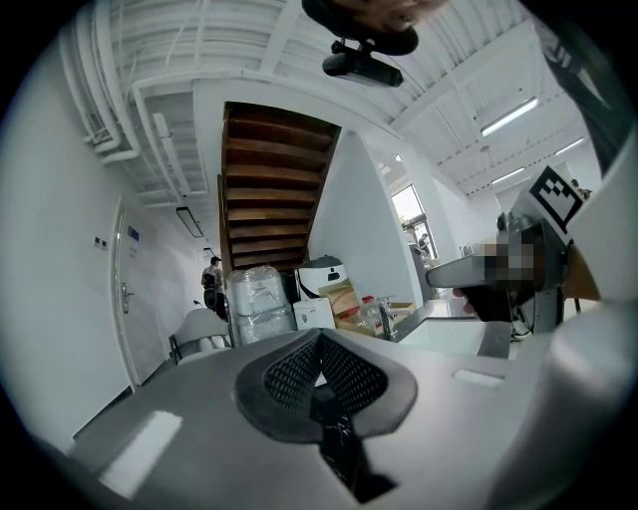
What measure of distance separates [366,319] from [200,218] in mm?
3658

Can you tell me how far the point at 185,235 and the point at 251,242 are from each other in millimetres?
2360

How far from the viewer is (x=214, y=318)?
1.180m

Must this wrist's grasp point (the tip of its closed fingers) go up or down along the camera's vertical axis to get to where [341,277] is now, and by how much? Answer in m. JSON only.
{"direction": "down", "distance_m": 0.207}

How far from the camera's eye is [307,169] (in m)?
1.835

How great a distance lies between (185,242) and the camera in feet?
9.768

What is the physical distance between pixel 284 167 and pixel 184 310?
11.231 ft

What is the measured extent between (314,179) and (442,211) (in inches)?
67.17

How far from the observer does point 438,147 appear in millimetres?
2079

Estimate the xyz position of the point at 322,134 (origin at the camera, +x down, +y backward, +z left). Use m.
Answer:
(-1.421, -1.502, -0.019)

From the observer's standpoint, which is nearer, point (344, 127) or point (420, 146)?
point (344, 127)

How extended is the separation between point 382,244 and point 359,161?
969 mm

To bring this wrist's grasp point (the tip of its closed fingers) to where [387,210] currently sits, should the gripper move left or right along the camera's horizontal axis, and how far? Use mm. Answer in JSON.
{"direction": "right", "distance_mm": 626}

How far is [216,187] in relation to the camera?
5.974 ft

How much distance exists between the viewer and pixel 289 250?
9.024 feet

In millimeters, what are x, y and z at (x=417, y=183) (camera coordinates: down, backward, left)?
(-992, -1770, -1336)

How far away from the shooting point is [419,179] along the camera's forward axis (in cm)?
173.8

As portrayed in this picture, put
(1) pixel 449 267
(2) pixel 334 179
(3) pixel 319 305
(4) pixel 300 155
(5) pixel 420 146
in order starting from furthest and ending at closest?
1. (5) pixel 420 146
2. (2) pixel 334 179
3. (4) pixel 300 155
4. (3) pixel 319 305
5. (1) pixel 449 267

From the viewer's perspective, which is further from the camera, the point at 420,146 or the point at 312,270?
the point at 420,146

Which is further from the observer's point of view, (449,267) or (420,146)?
(420,146)

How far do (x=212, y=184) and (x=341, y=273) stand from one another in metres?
2.128

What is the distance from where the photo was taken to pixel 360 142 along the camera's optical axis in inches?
57.57

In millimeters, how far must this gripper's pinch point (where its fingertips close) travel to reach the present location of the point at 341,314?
1314

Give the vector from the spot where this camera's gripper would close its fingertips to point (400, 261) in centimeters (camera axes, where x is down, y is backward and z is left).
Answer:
(0.6, -118.5, -72.3)

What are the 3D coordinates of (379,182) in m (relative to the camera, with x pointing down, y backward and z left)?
(-0.723, -1.364, -0.582)

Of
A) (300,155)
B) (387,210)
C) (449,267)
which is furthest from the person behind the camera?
(300,155)

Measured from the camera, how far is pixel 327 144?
1.638 m
